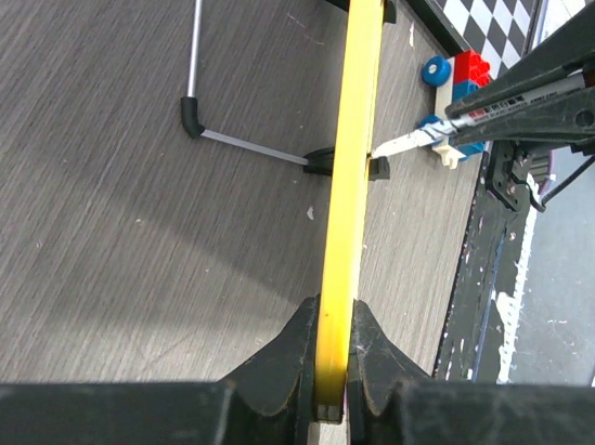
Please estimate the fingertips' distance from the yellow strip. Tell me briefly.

Looks like 85 mm.

